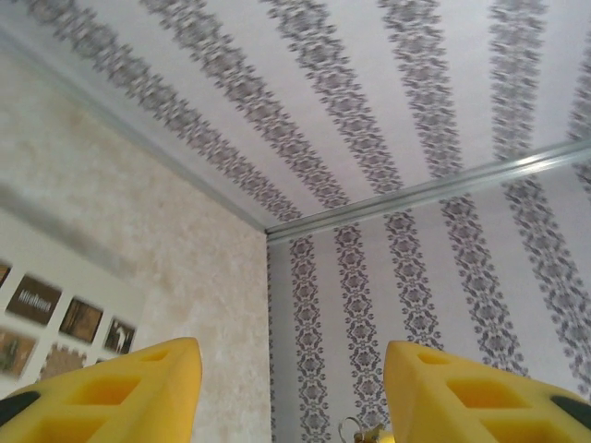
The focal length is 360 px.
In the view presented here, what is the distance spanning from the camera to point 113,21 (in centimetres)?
47.9

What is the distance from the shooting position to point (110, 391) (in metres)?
0.073

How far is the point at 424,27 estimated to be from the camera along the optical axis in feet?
1.695

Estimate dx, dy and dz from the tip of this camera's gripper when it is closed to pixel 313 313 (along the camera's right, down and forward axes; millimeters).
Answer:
(59, 186, 810)

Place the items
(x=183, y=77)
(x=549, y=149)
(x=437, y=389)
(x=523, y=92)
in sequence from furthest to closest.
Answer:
1. (x=549, y=149)
2. (x=523, y=92)
3. (x=183, y=77)
4. (x=437, y=389)

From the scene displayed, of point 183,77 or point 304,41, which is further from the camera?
point 183,77

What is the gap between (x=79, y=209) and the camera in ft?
1.626

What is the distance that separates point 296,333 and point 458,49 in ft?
2.257

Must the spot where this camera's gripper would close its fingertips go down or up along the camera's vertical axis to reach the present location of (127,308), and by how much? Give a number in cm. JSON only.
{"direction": "down", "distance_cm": 6.5}

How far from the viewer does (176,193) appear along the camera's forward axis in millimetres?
690

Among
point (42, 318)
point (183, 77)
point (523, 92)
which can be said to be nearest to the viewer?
point (42, 318)

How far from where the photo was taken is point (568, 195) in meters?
0.740

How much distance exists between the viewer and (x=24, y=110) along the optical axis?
460mm

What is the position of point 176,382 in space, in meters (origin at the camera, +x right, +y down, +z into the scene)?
(-0.024, 0.033, 0.076)

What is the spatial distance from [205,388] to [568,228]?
76.1 centimetres

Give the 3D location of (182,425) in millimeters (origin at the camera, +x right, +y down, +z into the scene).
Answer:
(-24, 44, 80)

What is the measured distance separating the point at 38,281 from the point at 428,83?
0.616 m

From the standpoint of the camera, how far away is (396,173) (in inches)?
32.65

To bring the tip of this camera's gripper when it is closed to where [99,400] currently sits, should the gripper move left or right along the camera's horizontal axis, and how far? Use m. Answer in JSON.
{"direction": "left", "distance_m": 0.039}

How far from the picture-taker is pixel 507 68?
589 mm

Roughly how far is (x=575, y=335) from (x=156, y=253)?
756 mm

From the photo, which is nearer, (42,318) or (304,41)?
(42,318)

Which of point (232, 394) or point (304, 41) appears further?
point (232, 394)

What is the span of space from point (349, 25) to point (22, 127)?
453 millimetres

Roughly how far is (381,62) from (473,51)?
0.140m

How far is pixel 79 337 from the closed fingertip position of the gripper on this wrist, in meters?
0.353

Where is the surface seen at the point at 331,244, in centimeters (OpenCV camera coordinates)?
(10.9, 5.1, 95.6)
